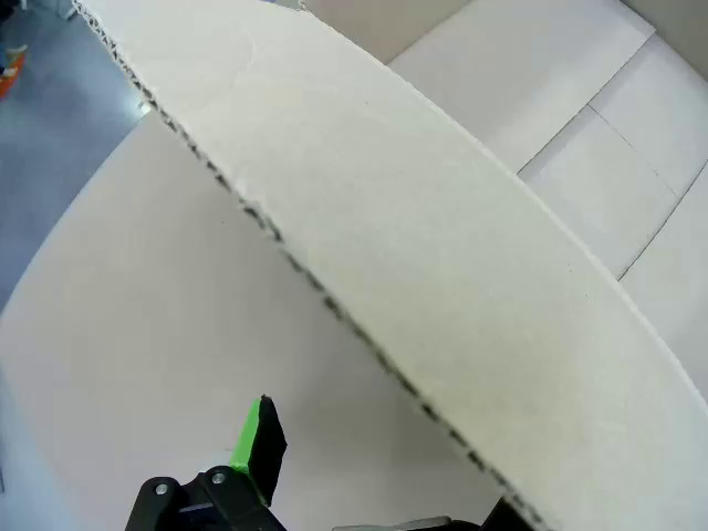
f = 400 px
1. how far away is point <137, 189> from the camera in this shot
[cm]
30.1 centimetres
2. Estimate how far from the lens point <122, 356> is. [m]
0.285 metres
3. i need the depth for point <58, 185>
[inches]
59.4 inches
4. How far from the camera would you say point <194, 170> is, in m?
0.290 metres
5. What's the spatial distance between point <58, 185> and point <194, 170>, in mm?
1790 millimetres
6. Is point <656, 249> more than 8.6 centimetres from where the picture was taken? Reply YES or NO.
YES
